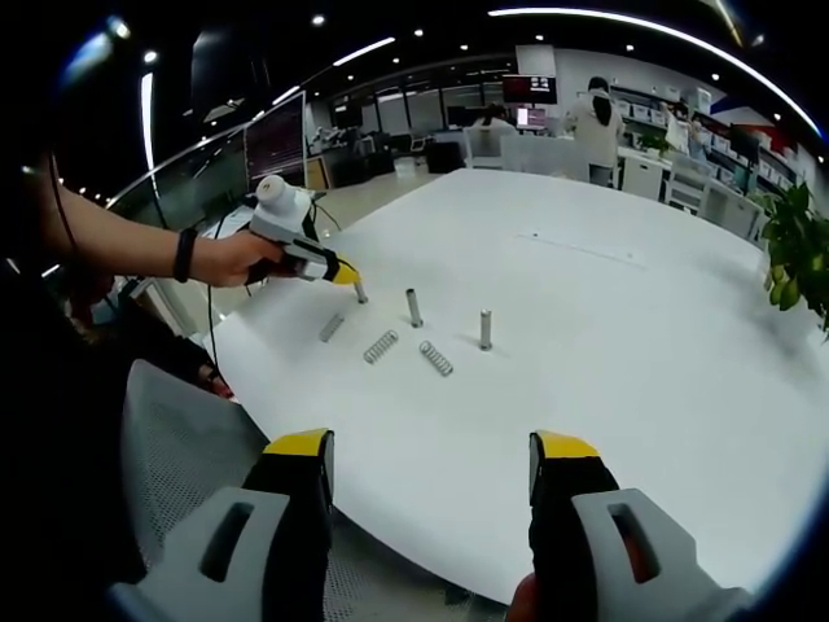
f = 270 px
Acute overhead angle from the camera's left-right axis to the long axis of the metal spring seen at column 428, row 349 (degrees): 60 degrees
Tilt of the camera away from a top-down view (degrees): 50 degrees
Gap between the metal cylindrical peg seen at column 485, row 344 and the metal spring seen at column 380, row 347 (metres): 0.111m
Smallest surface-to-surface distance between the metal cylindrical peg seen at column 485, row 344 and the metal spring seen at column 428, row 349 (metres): 0.046m
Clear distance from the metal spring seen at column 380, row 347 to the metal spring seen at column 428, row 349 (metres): 0.039m
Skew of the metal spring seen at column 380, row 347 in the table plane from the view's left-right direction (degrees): 48 degrees
